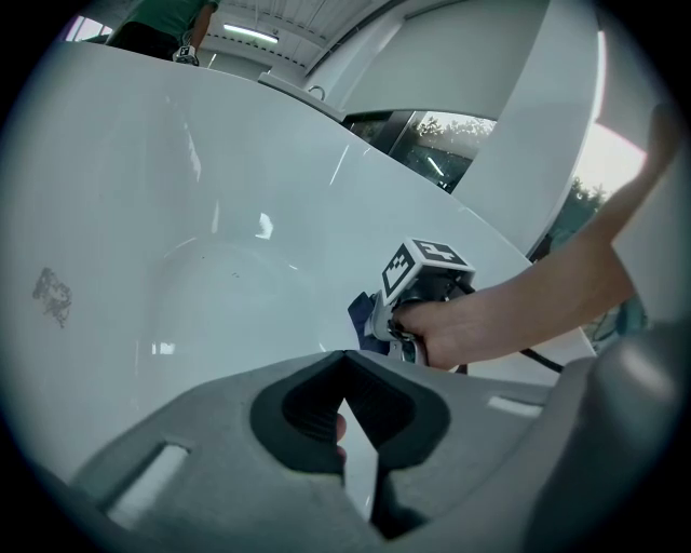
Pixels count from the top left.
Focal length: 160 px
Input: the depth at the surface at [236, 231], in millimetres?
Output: Maybe 479 millimetres.
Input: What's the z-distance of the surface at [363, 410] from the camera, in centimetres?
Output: The camera is 8.5 centimetres from the surface at [363, 410].
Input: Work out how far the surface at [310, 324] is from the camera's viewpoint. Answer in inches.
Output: Roughly 16.3 inches.
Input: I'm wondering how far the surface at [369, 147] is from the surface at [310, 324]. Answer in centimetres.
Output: That's roughly 59.7 centimetres.
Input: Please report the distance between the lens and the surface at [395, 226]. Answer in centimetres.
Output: 34.5 centimetres from the camera.
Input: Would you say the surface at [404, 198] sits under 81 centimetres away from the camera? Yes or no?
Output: Yes.
